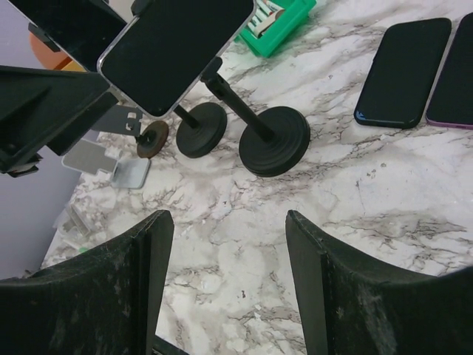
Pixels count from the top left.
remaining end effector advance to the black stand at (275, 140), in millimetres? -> 229 millimetres.
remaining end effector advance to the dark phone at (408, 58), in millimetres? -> 261 millimetres.
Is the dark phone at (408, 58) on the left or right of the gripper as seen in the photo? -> It's right for the dark phone at (408, 58).
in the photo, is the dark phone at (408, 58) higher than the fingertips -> Yes.
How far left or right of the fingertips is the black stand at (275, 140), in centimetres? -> 5.9 centimetres to the right, approximately.
